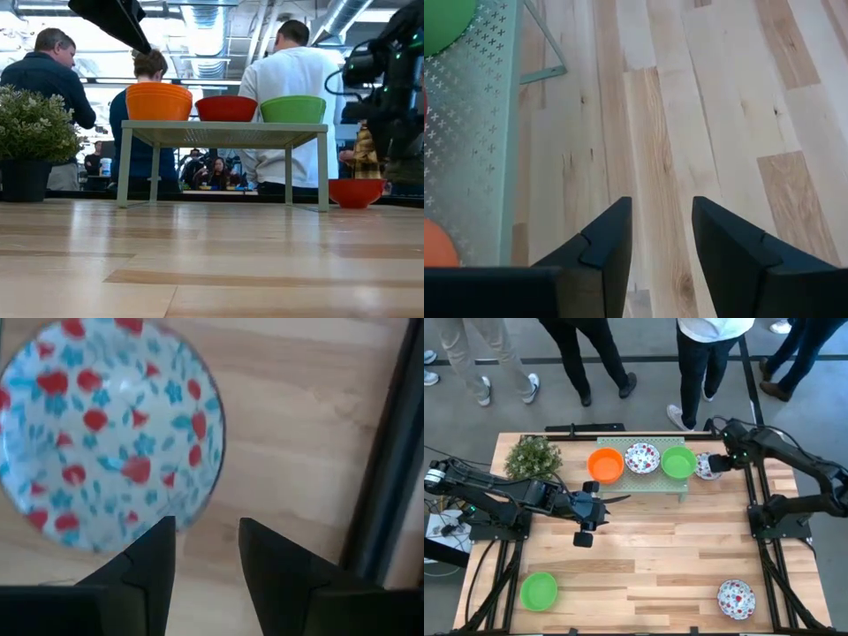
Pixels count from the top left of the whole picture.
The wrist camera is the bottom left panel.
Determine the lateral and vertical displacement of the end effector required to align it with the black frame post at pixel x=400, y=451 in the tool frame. Right 12.2 cm / up 1.2 cm
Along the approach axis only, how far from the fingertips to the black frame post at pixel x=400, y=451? 6.9 cm
